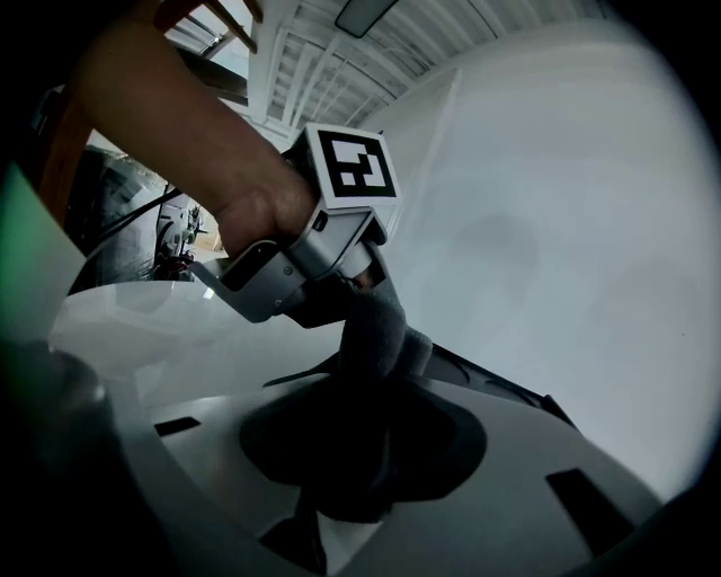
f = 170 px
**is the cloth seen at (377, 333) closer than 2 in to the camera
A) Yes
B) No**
B) No

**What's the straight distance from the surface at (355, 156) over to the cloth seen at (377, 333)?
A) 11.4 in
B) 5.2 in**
B) 5.2 in

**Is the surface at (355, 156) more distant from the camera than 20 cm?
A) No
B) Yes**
A) No

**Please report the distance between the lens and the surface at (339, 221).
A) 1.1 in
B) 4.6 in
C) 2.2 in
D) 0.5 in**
B) 4.6 in

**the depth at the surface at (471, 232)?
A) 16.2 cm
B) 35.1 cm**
B) 35.1 cm

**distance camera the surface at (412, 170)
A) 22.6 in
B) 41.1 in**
A) 22.6 in

